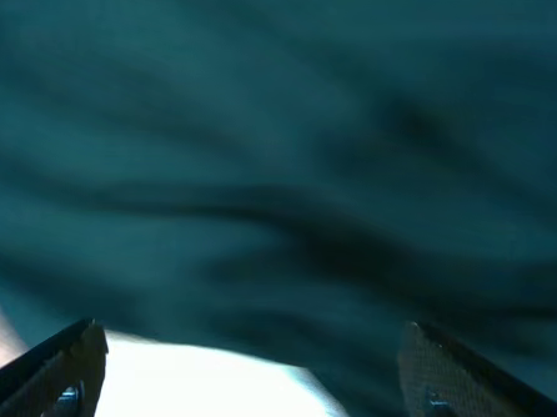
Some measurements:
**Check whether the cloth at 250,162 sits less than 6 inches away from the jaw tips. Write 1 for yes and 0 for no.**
1

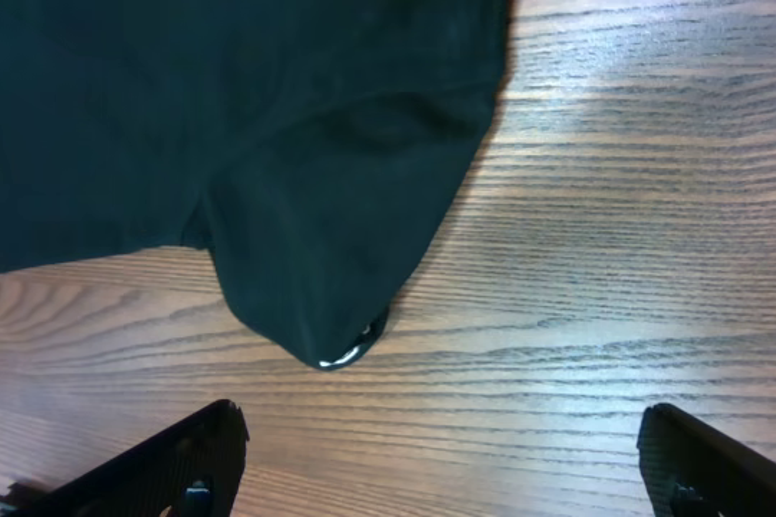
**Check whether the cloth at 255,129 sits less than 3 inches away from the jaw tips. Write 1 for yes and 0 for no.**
0

